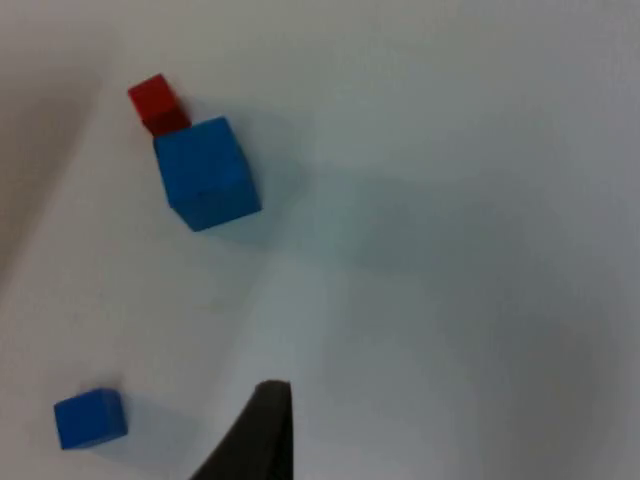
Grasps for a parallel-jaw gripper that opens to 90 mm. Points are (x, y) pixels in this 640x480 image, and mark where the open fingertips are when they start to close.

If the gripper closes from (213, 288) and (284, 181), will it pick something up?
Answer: No

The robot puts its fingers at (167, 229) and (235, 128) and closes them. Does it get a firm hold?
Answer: Yes

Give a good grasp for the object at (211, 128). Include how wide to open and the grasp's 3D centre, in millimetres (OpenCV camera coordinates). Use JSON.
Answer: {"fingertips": [[160, 198], [265, 162]], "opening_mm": 72, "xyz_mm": [-69, -50, 394]}

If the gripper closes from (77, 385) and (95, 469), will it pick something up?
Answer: Yes

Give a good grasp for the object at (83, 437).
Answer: [[57, 440], [141, 403]]

